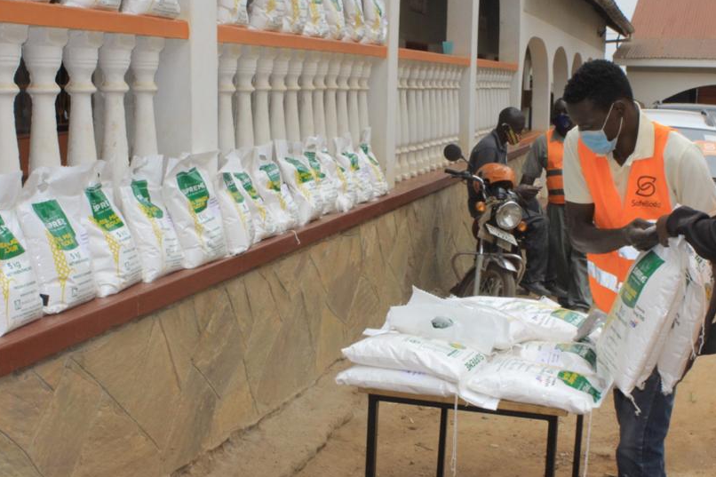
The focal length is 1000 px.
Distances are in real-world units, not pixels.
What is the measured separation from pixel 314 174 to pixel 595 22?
18.6 m

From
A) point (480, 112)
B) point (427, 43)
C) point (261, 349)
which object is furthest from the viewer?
point (427, 43)

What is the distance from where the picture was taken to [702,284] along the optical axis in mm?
3293

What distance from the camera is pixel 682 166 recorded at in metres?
3.46

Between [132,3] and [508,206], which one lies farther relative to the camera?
[508,206]

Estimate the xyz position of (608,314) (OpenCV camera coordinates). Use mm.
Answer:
(876, 267, 3460)

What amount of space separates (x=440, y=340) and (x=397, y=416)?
2.26m

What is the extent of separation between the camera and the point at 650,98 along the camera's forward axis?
29.0 metres

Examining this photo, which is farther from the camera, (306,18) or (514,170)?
(514,170)

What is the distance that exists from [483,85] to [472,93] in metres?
1.05

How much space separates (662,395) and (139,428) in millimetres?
1937

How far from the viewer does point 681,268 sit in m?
3.20

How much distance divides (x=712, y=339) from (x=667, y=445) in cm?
201

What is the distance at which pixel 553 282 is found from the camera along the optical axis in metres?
8.36

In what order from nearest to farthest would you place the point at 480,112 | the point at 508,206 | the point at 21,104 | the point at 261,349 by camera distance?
the point at 261,349 < the point at 21,104 < the point at 508,206 < the point at 480,112

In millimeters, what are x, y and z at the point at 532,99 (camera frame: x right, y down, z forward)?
(2758, -2204, 15672)

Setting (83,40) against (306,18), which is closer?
(83,40)

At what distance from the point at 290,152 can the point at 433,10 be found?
10680 millimetres

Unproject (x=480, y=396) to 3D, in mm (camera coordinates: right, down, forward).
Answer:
(397, 514, 3237)

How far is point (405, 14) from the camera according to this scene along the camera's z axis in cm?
1371

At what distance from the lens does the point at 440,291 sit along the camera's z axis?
827 cm

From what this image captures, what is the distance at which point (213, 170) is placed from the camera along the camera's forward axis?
4.47m

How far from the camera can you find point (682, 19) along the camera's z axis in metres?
30.7
